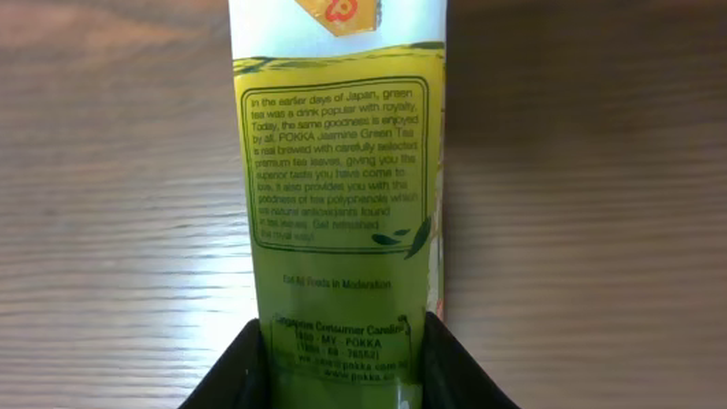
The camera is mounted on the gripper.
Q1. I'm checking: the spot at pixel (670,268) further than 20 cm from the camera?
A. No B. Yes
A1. A.

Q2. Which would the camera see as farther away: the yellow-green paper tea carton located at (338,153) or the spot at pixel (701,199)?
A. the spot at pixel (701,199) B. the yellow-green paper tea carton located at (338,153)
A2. A.

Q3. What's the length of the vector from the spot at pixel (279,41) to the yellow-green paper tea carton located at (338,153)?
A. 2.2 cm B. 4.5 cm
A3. A.

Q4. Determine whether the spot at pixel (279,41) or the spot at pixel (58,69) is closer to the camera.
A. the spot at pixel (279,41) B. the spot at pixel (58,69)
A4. A.

